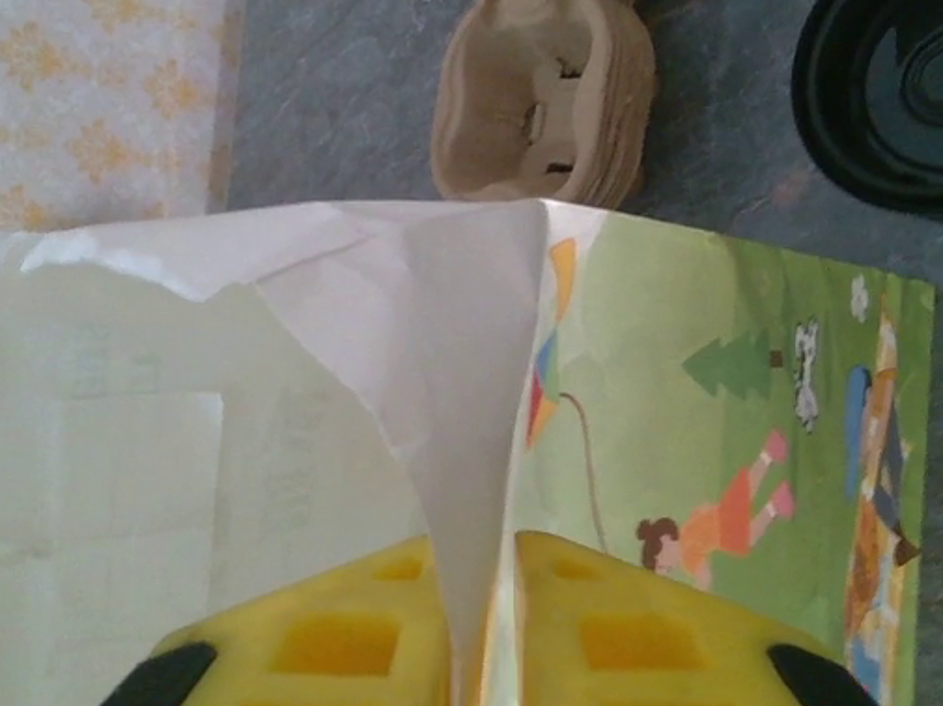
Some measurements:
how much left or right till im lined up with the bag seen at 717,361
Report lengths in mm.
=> My estimate is 46 millimetres to the right.
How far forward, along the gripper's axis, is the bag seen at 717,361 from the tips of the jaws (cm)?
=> The bag seen at 717,361: 5.6 centimetres.
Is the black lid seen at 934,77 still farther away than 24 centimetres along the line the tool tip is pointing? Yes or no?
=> No
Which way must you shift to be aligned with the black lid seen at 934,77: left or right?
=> From what I can see, right.
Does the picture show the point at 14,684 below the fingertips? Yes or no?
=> Yes.
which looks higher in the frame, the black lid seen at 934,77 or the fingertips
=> The black lid seen at 934,77 is higher in the frame.
